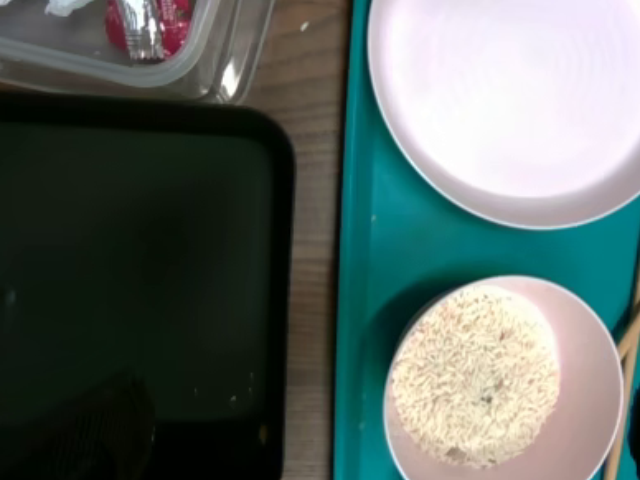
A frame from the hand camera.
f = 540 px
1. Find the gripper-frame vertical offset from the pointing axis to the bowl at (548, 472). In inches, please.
Down: 6.6 in
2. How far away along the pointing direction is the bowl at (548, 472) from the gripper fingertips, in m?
0.114 m
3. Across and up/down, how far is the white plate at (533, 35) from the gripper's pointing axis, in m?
Right: 0.077 m, then up: 0.028 m
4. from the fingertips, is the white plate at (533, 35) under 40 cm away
Yes
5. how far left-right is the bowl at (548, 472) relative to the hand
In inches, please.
Right: 3.1 in
